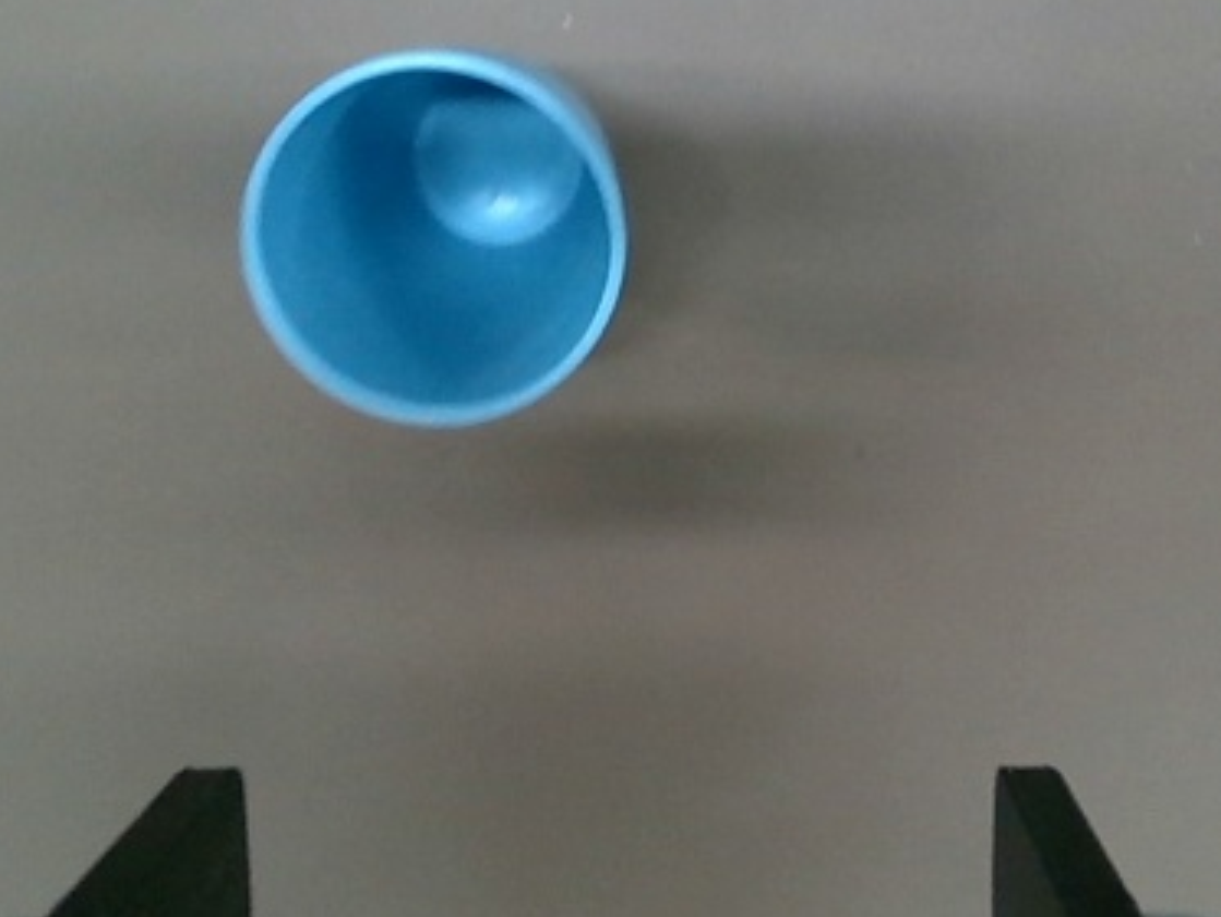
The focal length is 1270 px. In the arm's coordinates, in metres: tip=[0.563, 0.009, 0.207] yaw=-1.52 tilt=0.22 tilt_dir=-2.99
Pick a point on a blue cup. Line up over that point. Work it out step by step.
Blue cup: at (437, 227)
Where the gripper would land: (650, 300)
Error right in the image ≈ -0.061 m
Error up in the image ≈ 0.024 m
Image right, in the arm's axes = (cos(yaw), sin(yaw)) = (cos(-1.52), sin(-1.52)) = (0.051, -0.999)
Image up, in the arm's axes = (-sin(yaw), cos(yaw)) = (0.999, 0.051)
Move = error right · image right + error up · image up = -0.061 · (0.051, -0.999) + 0.024 · (0.999, 0.051) = (0.021, 0.062) m
Goal = tip + move = (0.563, 0.009) + (0.021, 0.062) = (0.584, 0.071) m
Length of the move = √(0.021² + 0.062²) = 0.065 m
Lined up to begin with (within 0.02 m)? 0.065 ≥ 0.02, so no
